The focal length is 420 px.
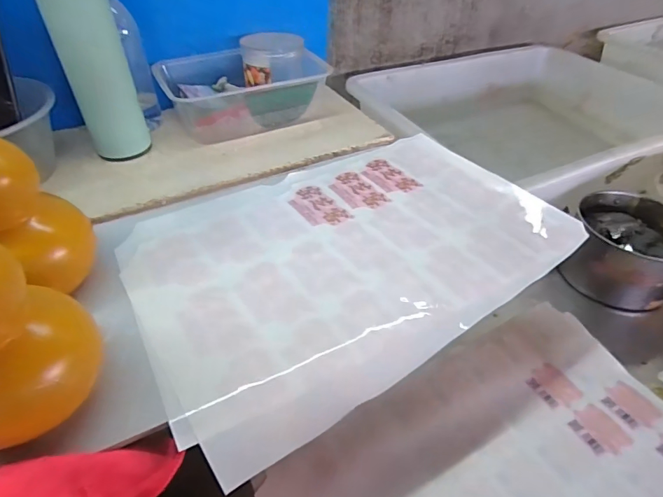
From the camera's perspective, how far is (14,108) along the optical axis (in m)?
0.413

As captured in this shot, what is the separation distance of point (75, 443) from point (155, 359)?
0.070 metres

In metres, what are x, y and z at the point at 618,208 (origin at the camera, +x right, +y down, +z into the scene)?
(0.385, -0.053, 0.570)

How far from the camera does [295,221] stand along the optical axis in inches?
17.07

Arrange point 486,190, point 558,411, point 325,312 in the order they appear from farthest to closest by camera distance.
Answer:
point 486,190
point 558,411
point 325,312

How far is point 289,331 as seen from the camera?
339mm

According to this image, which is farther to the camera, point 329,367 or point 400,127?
point 400,127

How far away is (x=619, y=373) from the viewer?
0.443 m

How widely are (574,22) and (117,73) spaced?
93.5cm

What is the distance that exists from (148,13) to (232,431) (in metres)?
0.485

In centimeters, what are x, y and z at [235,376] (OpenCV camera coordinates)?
(-7.1, 9.5, 31.5)

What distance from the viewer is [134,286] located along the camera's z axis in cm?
36.7

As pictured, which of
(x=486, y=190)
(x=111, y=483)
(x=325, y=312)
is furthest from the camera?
(x=486, y=190)

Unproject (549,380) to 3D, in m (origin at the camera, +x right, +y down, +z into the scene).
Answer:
(0.227, 0.137, 0.441)

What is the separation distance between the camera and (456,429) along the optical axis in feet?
1.311

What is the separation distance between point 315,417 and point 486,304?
0.174m

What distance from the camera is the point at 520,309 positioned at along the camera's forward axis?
50.7 centimetres

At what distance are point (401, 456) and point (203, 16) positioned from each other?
0.572 m

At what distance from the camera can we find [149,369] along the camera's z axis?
0.308m

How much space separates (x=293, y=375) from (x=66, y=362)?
0.486 ft

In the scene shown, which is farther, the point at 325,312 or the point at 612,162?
the point at 612,162

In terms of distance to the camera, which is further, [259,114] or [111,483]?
[259,114]

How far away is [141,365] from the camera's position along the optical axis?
1.011ft
